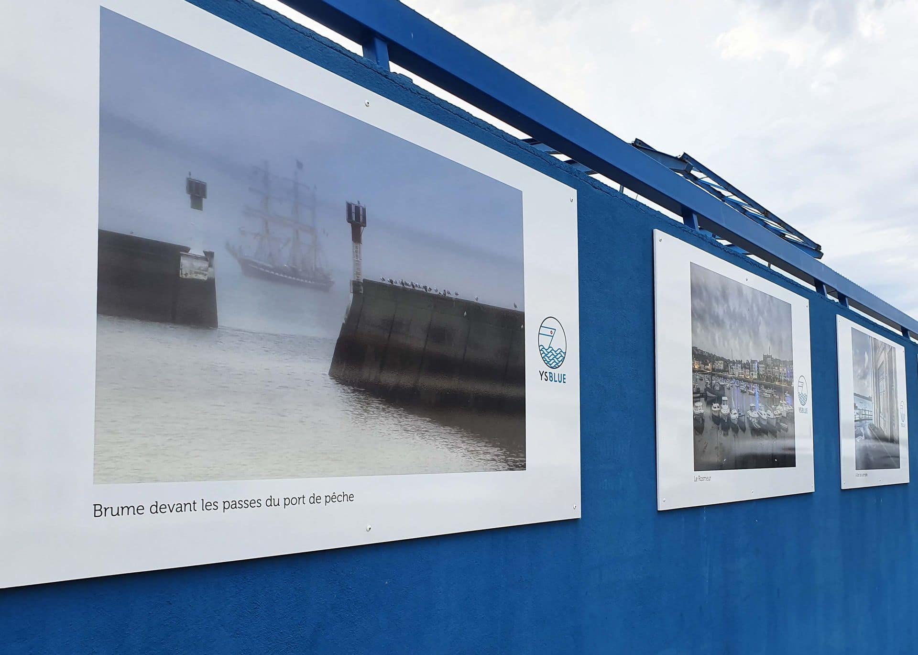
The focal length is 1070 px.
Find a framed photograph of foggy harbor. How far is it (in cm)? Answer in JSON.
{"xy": [293, 284], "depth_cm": 183.2}
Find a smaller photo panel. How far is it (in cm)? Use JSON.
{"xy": [728, 380], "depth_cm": 332.7}
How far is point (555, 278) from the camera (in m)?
2.470
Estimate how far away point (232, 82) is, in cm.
179.0
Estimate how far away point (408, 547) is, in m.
2.035
